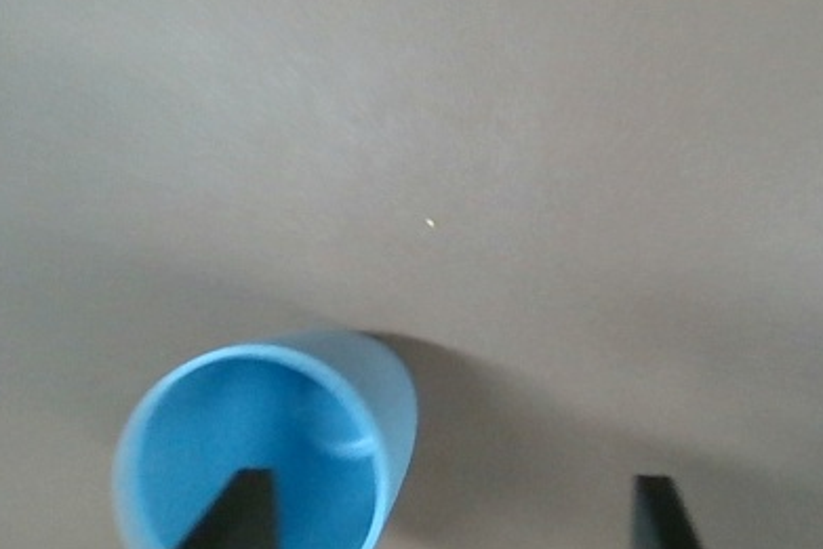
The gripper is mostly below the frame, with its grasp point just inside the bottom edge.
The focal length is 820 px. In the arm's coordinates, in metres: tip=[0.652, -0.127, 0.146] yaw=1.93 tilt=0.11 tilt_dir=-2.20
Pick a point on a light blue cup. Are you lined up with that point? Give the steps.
Light blue cup: pixel (314, 409)
Where the gripper would land: (504, 387)
Offset right in the image ≈ -0.077 m
Offset up in the image ≈ -0.009 m
Image right, in the arm's axes = (cos(yaw), sin(yaw)) = (cos(1.93), sin(1.93)) = (-0.352, 0.936)
Image up, in the arm's axes = (-sin(yaw), cos(yaw)) = (-0.936, -0.352)
Move = offset right × image right + offset up × image up = -0.077 × (-0.352, 0.936) + (-0.009) × (-0.936, -0.352) = (0.036, -0.069) m
Goal = tip + move = (0.652, -0.127) + (0.036, -0.069) = (0.688, -0.196) m
Distance to move = √(0.036² + (-0.069)²) = 0.078 m
Lined up (within 0.02 m)? 0.078 ≥ 0.02, so no
